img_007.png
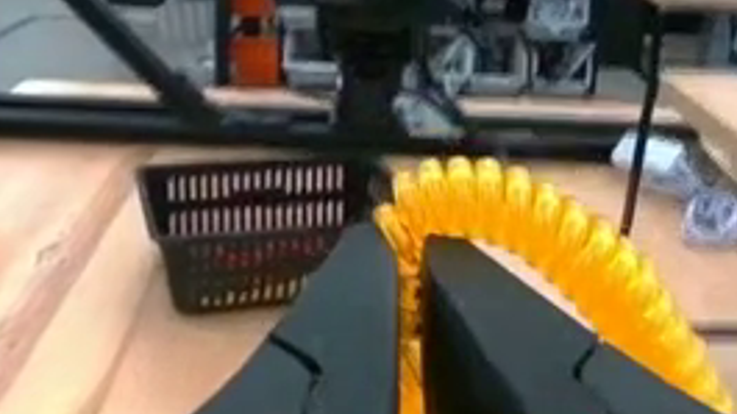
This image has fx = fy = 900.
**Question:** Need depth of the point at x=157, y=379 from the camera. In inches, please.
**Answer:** 17 in

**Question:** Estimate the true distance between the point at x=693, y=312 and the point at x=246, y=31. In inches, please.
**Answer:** 89 in

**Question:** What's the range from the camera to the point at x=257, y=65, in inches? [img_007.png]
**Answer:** 104 in

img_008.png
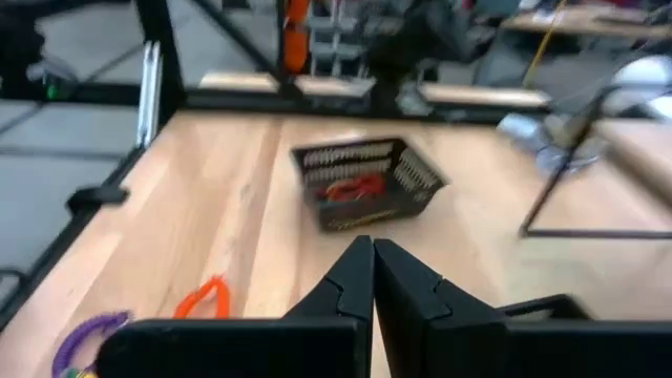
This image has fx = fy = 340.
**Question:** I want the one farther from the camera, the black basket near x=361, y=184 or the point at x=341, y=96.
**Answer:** The point at x=341, y=96

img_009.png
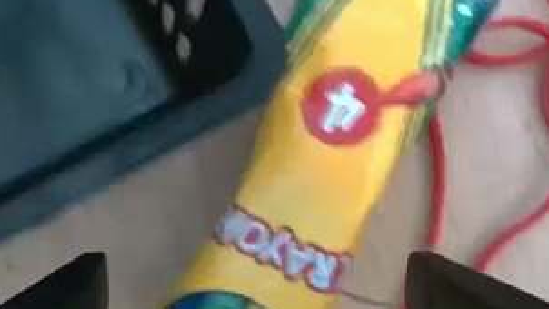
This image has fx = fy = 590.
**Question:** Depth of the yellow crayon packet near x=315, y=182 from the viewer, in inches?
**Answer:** 4 in

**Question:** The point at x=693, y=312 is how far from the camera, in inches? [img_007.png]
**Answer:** 21 in

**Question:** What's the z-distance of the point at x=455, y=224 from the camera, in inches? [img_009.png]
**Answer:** 5 in

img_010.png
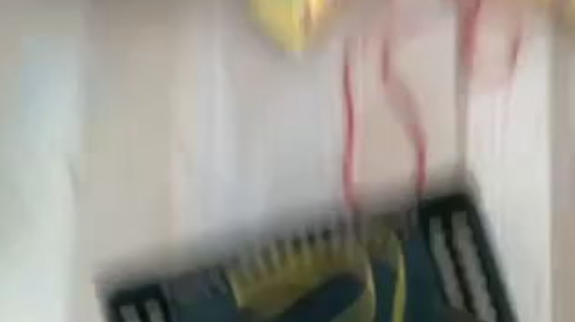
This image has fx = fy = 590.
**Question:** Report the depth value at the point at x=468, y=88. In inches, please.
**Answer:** 12 in

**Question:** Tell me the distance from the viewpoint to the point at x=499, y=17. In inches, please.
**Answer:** 12 in

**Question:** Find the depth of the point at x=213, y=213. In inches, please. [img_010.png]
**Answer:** 11 in

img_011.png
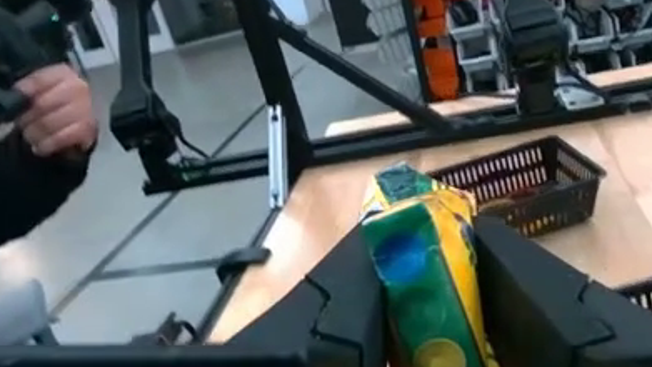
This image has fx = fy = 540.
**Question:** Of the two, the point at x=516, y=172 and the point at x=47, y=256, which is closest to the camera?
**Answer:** The point at x=516, y=172

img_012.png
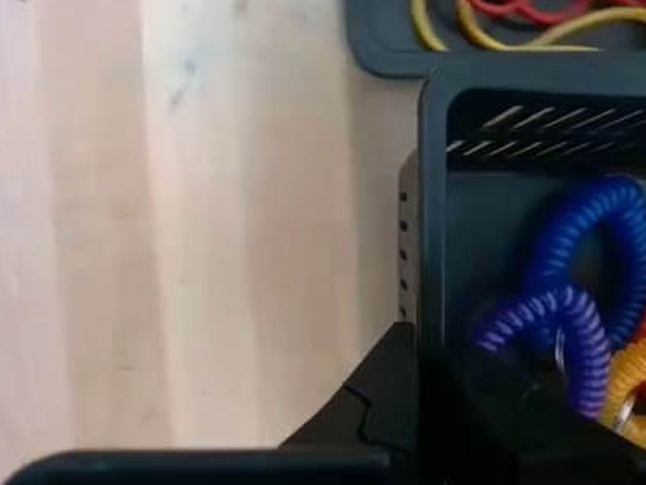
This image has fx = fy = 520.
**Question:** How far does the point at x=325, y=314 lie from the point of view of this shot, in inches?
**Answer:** 11 in

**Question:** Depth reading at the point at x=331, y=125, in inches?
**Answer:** 11 in

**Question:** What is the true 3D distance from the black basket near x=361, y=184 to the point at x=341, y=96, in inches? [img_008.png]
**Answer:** 10 in

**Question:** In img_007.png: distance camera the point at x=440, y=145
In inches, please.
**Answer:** 30 in

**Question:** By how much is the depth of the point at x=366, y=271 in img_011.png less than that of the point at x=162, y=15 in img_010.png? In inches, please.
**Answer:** 9 in

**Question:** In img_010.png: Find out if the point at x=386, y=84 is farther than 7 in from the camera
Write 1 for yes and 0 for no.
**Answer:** 1

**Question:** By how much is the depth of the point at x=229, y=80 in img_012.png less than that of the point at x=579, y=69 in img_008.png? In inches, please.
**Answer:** 104 in

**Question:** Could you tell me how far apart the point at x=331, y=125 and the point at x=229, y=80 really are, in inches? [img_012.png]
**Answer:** 2 in

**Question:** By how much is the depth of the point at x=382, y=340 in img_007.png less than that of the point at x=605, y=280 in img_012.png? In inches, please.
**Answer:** 4 in

